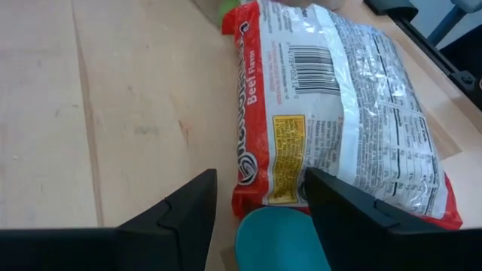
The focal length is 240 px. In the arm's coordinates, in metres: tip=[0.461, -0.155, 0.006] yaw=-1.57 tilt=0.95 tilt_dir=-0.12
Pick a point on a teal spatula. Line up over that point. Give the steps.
Teal spatula: at (282, 241)
Going straight down, the gripper lands at: (265, 180)
Error right in the picture ≈ 0.006 m
Error up in the picture ≈ -0.025 m
Picture right, in the arm's axes = (cos(yaw), sin(yaw)) = (cos(-1.57), sin(-1.57)) = (0.001, -1.000)
Picture up, in the arm's axes = (-sin(yaw), cos(yaw)) = (1.000, 0.001)
Move = error right × picture right + error up × picture up = 0.006 × (0.001, -1.000) + (-0.025) × (1.000, 0.001) = (-0.025, -0.006) m
Target = tip + move = (0.461, -0.155) + (-0.025, -0.006) = (0.436, -0.161) m
Distance to move = √((-0.025)² + (-0.006)²) = 0.026 m
Lined up before the move (within 0.02 m)? 0.026 ≥ 0.02, so no
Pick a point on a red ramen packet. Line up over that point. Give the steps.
Red ramen packet: at (330, 113)
Going straight down, the gripper lands at: (265, 180)
Error right in the picture ≈ 0.023 m
Error up in the picture ≈ 0.021 m
Picture right, in the arm's axes = (cos(yaw), sin(yaw)) = (cos(-1.57), sin(-1.57)) = (0.001, -1.000)
Picture up, in the arm's axes = (-sin(yaw), cos(yaw)) = (1.000, 0.001)
Move = error right × picture right + error up × picture up = 0.023 × (0.001, -1.000) + 0.021 × (1.000, 0.001) = (0.021, -0.023) m
Target = tip + move = (0.461, -0.155) + (0.021, -0.023) = (0.482, -0.178) m
Distance to move = √(0.021² + (-0.023)²) = 0.031 m
Lined up before the move (within 0.02 m)? 0.031 ≥ 0.02, so no
